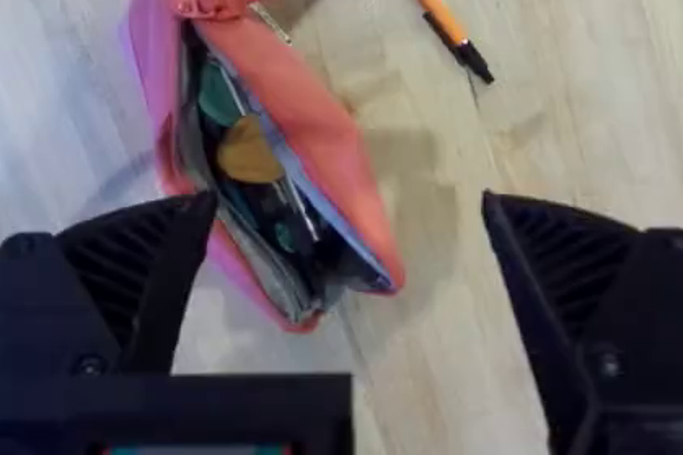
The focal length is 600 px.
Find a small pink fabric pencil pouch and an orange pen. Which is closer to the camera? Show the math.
Small pink fabric pencil pouch: pixel (198, 30), depth ≈ 28.4 cm
Orange pen: pixel (440, 20), depth ≈ 39.0 cm
Depths: 28.4 < 39.0
Closer to the camera: small pink fabric pencil pouch
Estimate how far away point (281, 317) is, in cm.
31.7
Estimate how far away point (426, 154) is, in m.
0.40
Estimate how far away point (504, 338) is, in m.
0.42
